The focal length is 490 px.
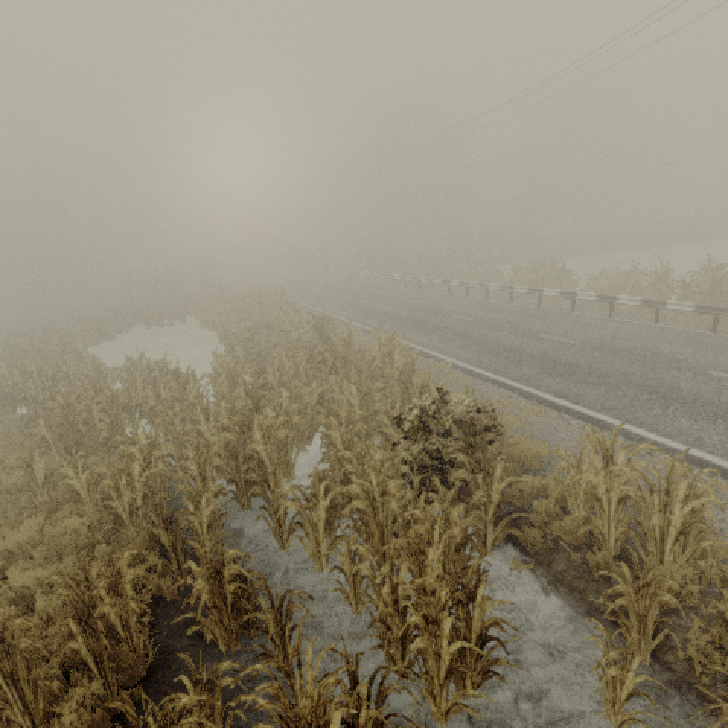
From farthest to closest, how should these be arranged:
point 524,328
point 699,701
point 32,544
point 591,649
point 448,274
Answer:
1. point 448,274
2. point 524,328
3. point 32,544
4. point 591,649
5. point 699,701

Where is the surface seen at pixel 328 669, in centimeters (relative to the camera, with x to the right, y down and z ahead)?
(-44, 371, 561)

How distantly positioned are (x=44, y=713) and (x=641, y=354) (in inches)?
606

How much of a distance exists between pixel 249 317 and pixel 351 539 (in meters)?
20.6

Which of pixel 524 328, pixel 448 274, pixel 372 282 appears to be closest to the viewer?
pixel 524 328

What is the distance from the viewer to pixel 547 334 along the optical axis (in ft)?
58.5

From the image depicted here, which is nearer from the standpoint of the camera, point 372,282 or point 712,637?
point 712,637

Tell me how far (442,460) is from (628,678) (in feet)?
13.8

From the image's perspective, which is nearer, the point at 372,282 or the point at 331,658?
the point at 331,658

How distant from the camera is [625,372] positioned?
13238 mm

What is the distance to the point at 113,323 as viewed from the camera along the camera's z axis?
32660 mm

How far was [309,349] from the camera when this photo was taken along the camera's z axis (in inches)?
596

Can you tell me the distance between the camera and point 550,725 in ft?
16.1

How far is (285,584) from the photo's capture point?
23.3 ft

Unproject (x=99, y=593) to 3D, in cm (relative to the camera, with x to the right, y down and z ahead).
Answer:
(-317, 275, 535)

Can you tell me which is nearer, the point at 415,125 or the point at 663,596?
the point at 663,596

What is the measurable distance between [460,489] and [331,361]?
6.53m
